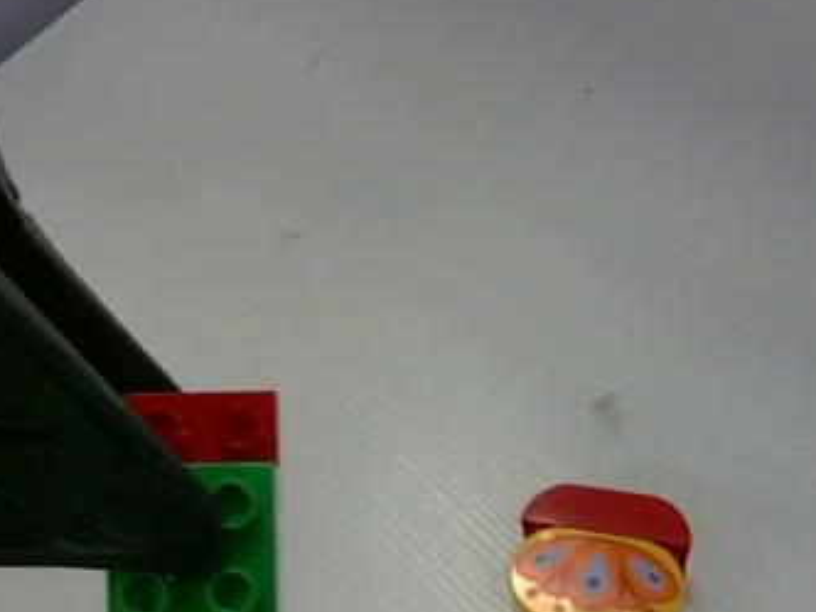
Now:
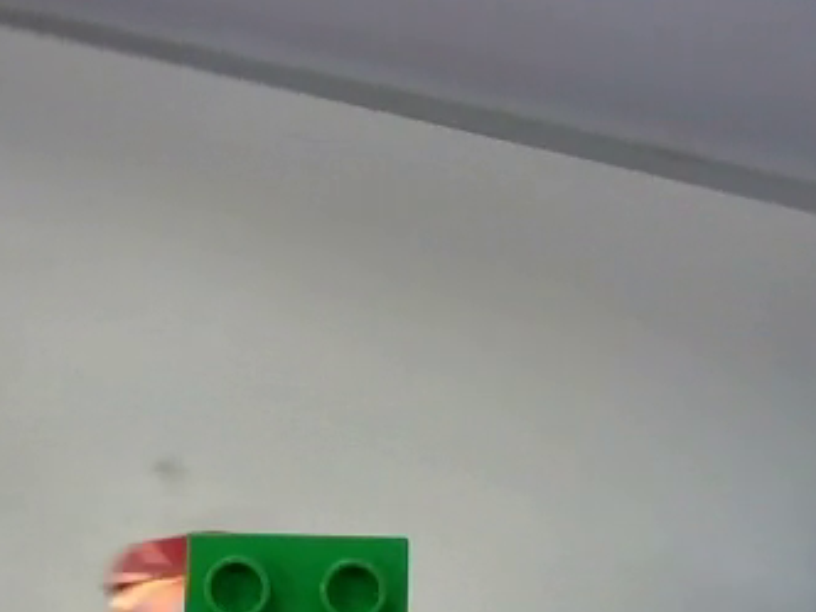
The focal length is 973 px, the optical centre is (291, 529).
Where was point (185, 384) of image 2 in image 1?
[652, 322]
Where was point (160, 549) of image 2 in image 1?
[584, 497]
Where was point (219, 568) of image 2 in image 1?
moved
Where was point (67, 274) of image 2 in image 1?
[549, 164]
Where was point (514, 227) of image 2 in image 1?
out of view
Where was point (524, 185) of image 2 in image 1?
out of view
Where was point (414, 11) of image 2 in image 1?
out of view
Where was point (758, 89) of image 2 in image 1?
out of view
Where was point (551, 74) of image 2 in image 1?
out of view
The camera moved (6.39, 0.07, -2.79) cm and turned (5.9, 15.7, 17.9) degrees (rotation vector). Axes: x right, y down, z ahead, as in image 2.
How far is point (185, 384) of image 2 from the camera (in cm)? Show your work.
Match in image 1: (652, 322)
Lens distortion: small
With the camera's turn undone = (652, 322) rotated by (-5.9, -15.7, -17.9) degrees = (311, 378)
Shift in x = 311 - 185 = 126 px
Pixels from centre = 311 - 291 = 20 px
Depth = (focal length * move right - pixels from centre * move ahead) / shift = (973 * 6.39 - 20 * (-2.79)) / 126 = (6217.47 - (-55.8)) / 126 = 6273.27 / 126 = 49.8 cm
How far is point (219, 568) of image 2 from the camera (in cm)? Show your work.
Match in image 1: it moved, so can't triangulate
Depth by eye ~ 13.5 cm
